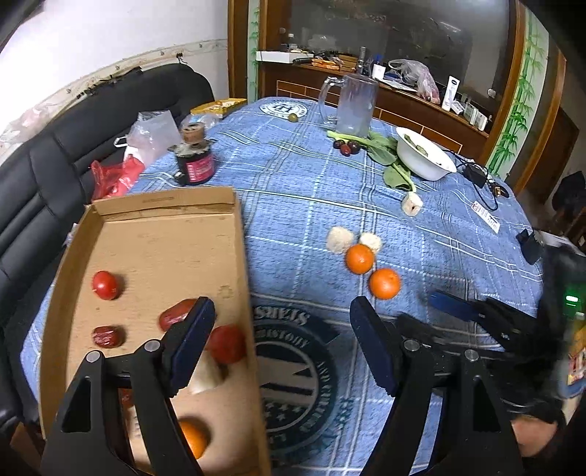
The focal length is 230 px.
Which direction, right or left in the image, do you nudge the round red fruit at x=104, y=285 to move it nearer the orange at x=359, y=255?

right

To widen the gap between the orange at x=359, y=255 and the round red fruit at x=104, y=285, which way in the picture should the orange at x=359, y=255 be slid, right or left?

right

